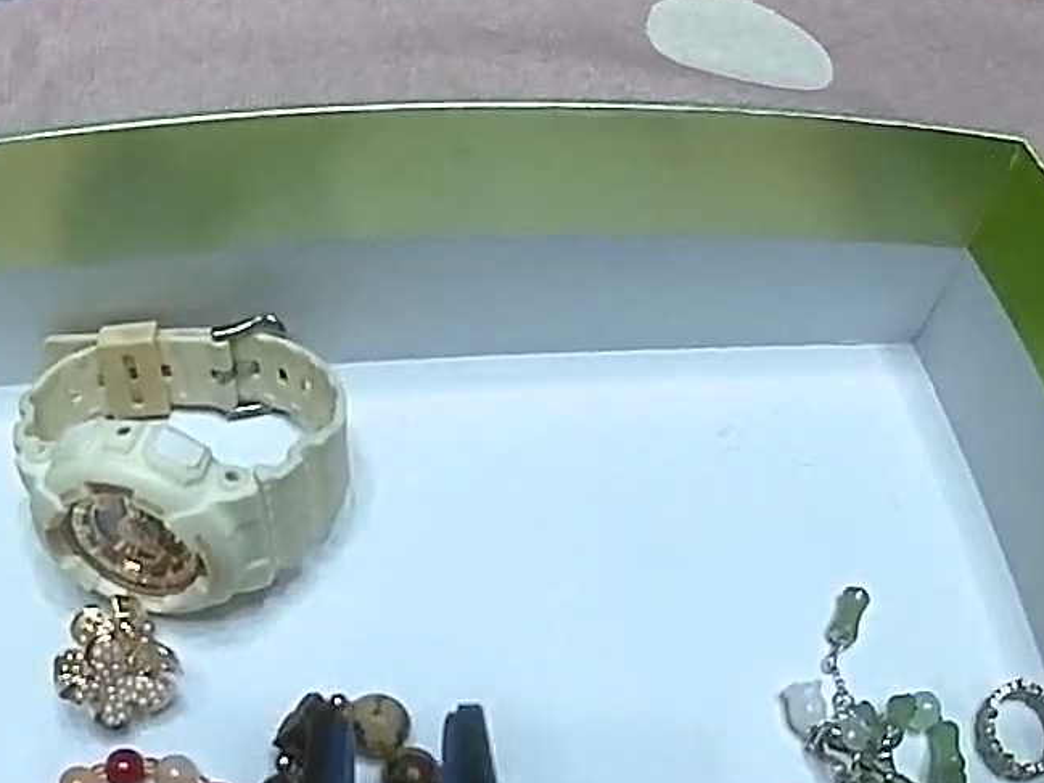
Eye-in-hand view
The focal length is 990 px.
Which is smaller in real life, the cream watch near x=174, y=460 or the gold rhinestone brooch near x=118, y=677?
The gold rhinestone brooch
which way should the gold rhinestone brooch near x=118, y=677 move sideways to be horizontally centered in the image? one word please.
Right
Going from the gold rhinestone brooch near x=118, y=677 to the cream watch near x=174, y=460, what are the camera-frame left/right, up/down and forward/back distances? (in centimetres)
Right: 1.3cm, then up: 3.9cm, then back: 0.8cm
